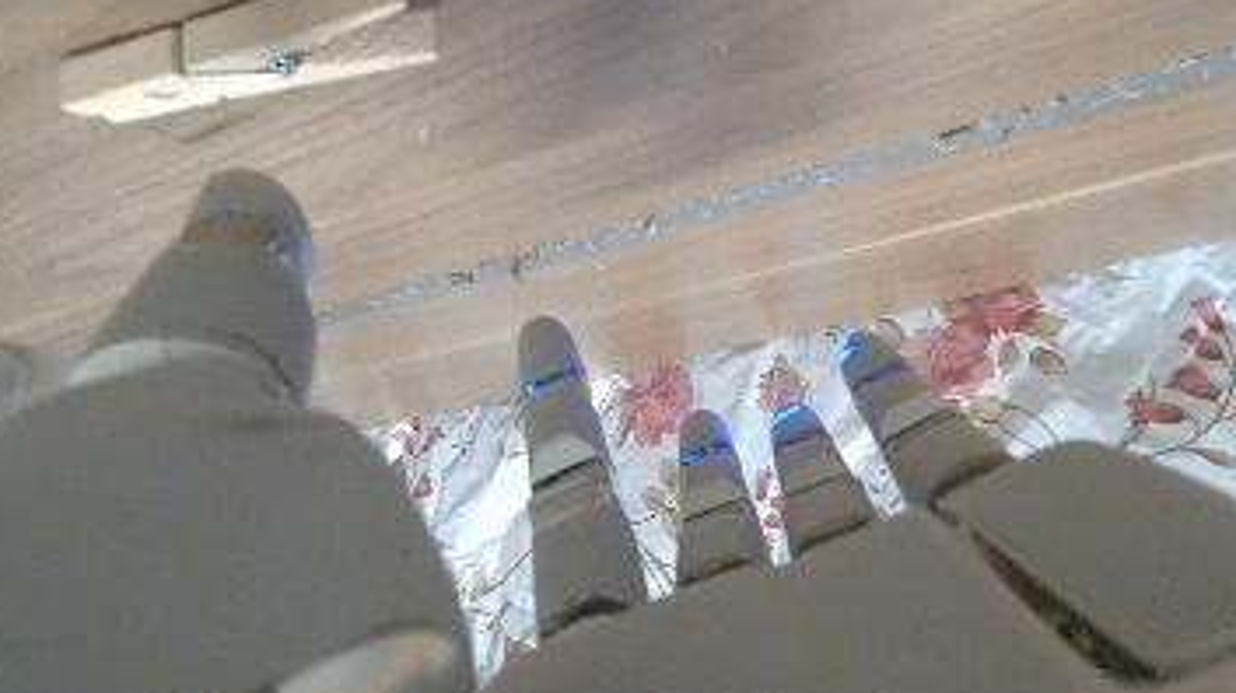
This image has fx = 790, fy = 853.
1. the small wooden clothespin how wide
Answer in centimeters.
1.8
2. how long is the small wooden clothespin
Answer in centimeters.
7.7
